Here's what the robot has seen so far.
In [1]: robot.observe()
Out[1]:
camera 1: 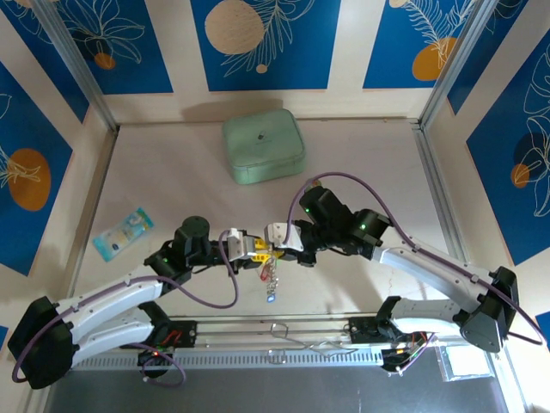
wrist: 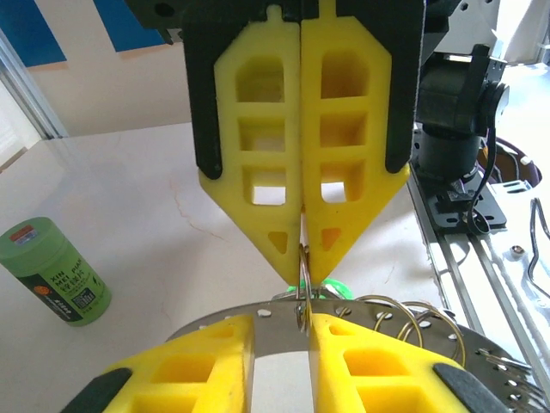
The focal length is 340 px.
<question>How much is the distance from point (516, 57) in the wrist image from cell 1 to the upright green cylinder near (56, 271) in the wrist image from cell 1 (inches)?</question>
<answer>31</answer>
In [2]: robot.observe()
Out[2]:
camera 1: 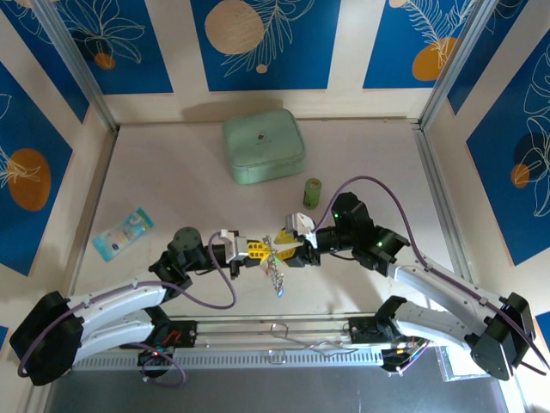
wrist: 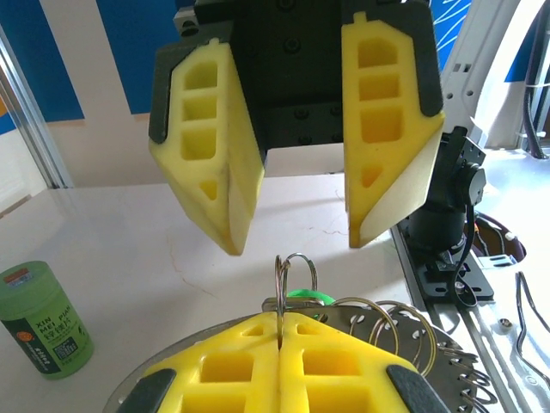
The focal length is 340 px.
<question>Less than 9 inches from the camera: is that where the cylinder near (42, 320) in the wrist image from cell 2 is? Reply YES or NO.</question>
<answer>NO</answer>
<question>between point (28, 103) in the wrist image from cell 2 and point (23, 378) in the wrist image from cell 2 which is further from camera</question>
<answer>point (28, 103) in the wrist image from cell 2</answer>
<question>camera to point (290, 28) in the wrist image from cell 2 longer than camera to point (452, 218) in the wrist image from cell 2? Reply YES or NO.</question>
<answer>NO</answer>
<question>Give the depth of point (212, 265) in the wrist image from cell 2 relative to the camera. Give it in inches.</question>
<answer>18</answer>
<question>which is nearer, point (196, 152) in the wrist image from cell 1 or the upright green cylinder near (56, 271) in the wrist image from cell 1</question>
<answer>point (196, 152) in the wrist image from cell 1</answer>
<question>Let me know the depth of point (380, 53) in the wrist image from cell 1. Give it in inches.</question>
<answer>3</answer>
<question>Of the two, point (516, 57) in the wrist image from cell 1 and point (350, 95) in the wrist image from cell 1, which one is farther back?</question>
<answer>point (516, 57) in the wrist image from cell 1</answer>
